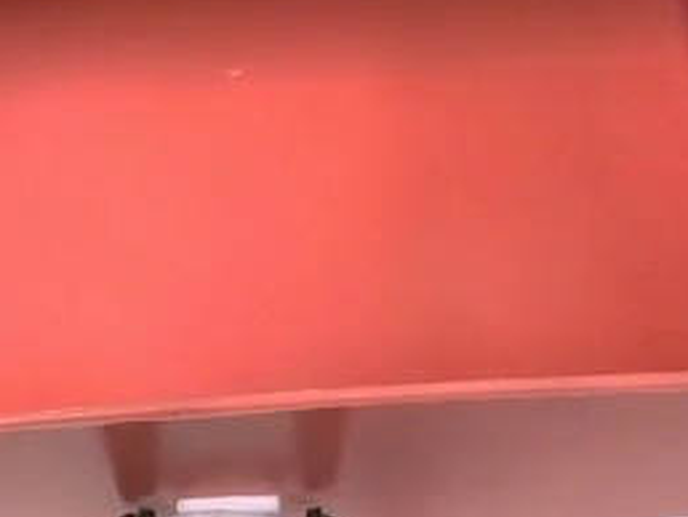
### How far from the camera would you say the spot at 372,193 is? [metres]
Its depth is about 0.196m.

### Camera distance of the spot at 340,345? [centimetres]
Depth: 18.3cm.

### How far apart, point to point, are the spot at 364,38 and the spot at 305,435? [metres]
Estimated: 0.109m.

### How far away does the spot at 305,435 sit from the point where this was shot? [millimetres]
The spot at 305,435 sits about 120mm away.

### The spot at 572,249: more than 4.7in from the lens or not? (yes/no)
Yes

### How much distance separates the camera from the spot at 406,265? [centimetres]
The spot at 406,265 sits about 18.9cm away.

